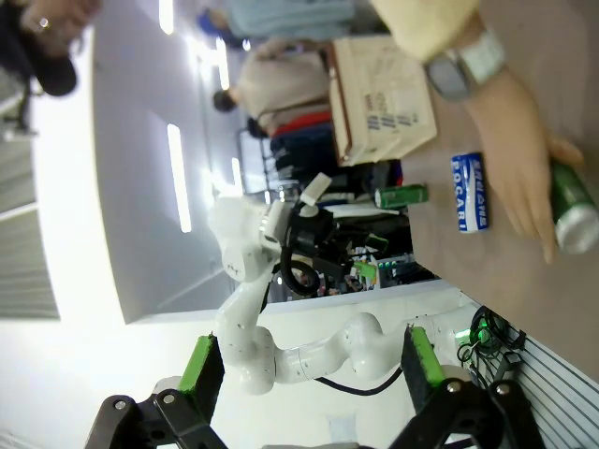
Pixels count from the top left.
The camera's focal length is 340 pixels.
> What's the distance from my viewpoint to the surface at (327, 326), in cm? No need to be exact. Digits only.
163
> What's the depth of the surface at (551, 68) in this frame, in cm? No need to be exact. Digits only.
28
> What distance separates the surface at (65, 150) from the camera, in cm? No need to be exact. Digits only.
182
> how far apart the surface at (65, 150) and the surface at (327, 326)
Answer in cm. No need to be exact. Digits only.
195
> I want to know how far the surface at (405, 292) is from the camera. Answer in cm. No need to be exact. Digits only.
167
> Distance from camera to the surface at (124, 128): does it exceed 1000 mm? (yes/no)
yes
